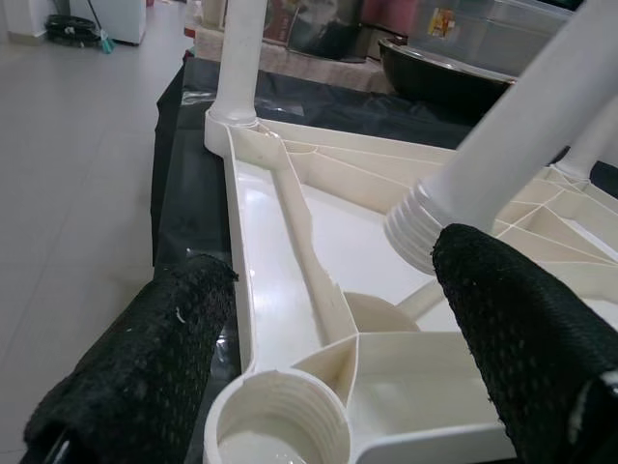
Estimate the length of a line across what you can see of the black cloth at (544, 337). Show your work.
Actual size ~ 2.5 cm
Edges: (479, 367), (597, 315)
Apparent size = sqrt((597 - 479)**2 + (367 - 315)**2) = 129 px
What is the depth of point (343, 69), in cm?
108.5
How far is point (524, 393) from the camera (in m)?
0.065
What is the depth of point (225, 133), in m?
0.387
